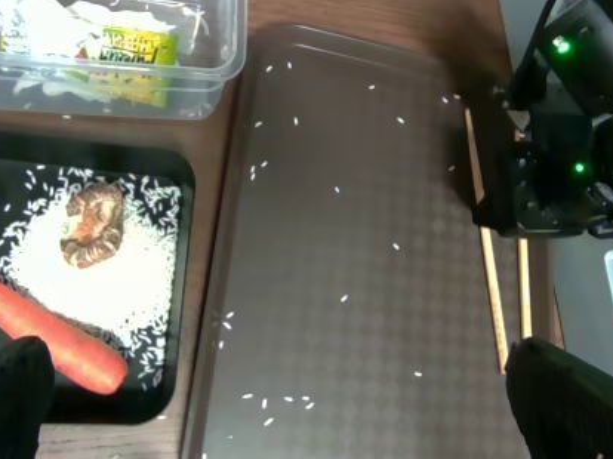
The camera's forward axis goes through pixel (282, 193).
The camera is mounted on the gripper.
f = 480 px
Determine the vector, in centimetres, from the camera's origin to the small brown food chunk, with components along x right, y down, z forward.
(-13.4, 3.4, 33.5)
